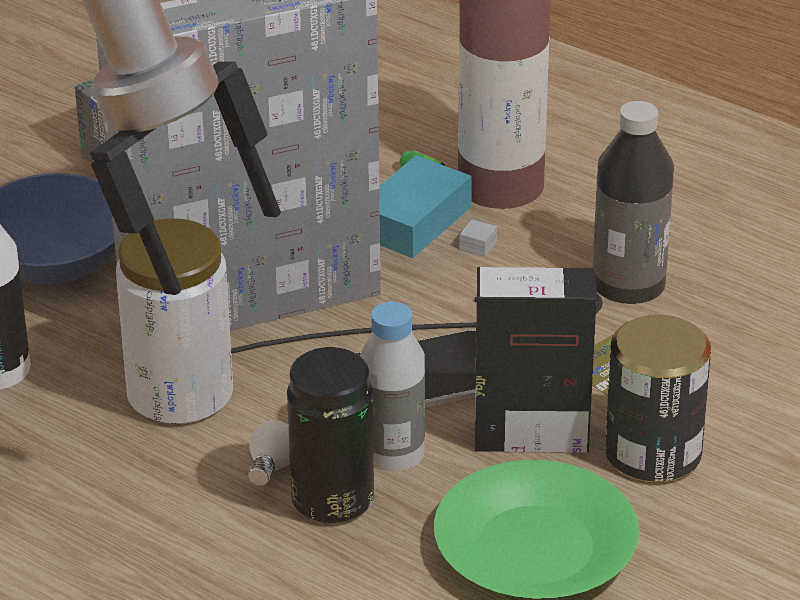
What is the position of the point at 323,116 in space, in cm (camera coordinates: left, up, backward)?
(6.0, 14.3, -201.7)

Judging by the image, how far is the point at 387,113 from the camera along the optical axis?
2363mm

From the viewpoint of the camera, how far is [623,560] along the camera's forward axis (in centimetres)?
185.7

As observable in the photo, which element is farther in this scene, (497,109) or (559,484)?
(497,109)

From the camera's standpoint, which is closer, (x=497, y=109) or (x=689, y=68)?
(x=497, y=109)

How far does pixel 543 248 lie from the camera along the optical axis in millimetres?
2195

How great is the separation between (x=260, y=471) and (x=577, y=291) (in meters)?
0.272

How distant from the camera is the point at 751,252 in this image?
86.16 inches

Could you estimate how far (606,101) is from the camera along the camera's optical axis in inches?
93.58

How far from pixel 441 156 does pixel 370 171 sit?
9.85 inches

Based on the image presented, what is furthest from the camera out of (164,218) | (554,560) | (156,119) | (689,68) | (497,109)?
(689,68)

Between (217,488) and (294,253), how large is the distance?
0.229 meters

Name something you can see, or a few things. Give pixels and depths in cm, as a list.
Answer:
- block [421, 204]: 219.1 cm
- bulb [268, 451]: 194.2 cm

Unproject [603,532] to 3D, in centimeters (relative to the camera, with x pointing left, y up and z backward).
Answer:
(-14.9, -17.1, -189.8)

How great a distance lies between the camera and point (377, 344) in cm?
190.9

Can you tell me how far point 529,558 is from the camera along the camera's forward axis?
188.3 centimetres

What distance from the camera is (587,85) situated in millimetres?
2399

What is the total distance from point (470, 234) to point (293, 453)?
0.362 metres
